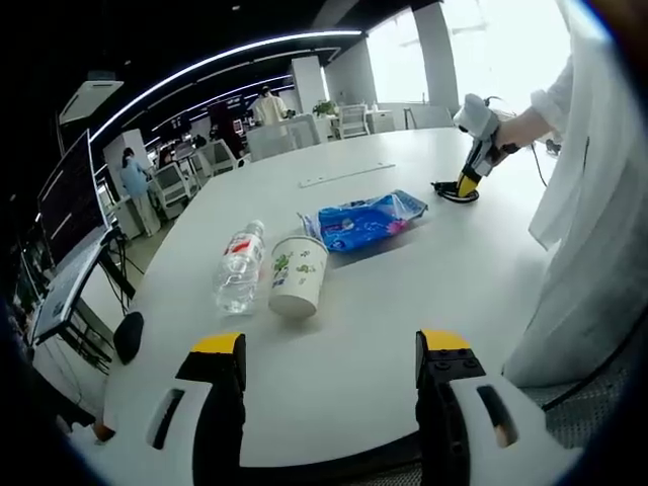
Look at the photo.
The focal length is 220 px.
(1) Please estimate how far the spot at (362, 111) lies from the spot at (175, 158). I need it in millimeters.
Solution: 2967 mm
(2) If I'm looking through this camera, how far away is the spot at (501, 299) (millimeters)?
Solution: 167 mm
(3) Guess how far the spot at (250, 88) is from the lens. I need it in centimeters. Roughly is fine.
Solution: 442 cm
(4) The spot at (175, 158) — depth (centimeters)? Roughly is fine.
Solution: 224 cm
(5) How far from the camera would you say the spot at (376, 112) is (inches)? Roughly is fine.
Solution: 119 in
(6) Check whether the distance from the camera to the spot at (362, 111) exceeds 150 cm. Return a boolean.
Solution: True
